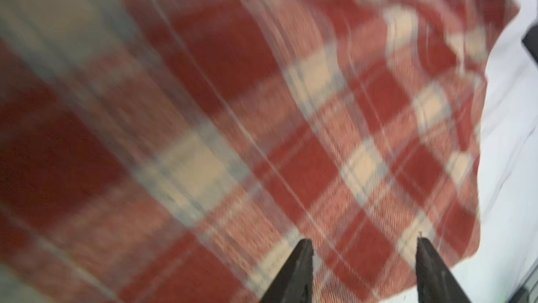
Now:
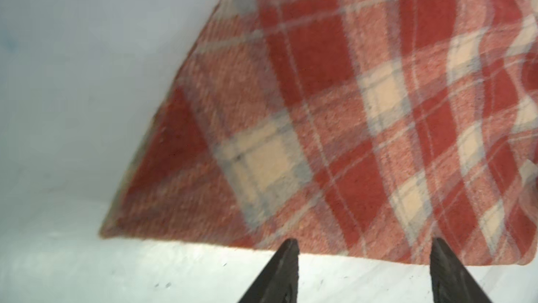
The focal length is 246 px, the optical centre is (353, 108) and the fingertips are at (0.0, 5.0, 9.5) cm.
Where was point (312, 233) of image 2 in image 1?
out of view
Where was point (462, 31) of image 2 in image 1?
[293, 59]
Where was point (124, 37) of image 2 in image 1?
out of view
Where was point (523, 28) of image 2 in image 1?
[389, 21]
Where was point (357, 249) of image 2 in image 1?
out of view
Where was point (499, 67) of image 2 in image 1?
[376, 71]
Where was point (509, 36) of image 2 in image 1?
[377, 33]
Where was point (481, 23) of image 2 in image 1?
[318, 40]
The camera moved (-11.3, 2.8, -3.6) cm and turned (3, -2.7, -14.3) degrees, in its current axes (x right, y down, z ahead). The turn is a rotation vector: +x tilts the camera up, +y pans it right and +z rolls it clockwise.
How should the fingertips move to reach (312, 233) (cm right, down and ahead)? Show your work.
In image 1: out of view, so can't triangulate
Estimated depth ≈ 15.0 cm
Right of the camera ≈ -2.6 cm
Down from the camera ≈ 7.1 cm
Offset = (right, down, depth) - fingertips = (-2.6, 7.1, 15.0) - (0.0, 5.0, 9.5) = (-2.6, 2.1, 5.5) cm
Between the fingers? no
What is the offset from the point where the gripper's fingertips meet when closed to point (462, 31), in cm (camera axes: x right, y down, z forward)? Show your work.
In image 1: (293, 59)
Lens distortion: small
Without the rotation = (293, 59) rotated by (-3, 2.7, 14.3) degrees = (318, 61)
Disparity in x = 318 - 462 = -144 px
Pixels from centre = 318 - 353 = -35 px
Depth = (focal length · move right - pixels from centre · move ahead) / disparity = (246 · (-11.3) - (-35) · (-3.6)) / (-144) = (-2779.8 - 126) / (-144) = -2905.8 / (-144) = 20.2 cm
Right of the camera ≈ 8.9 cm
Down from the camera ≈ -5.9 cm
Offset = (right, down, depth) - fingertips = (8.9, -5.9, 20.2) - (0.0, 5.0, 9.5) = (8.9, -10.9, 10.7) cm
Between the fingers? no
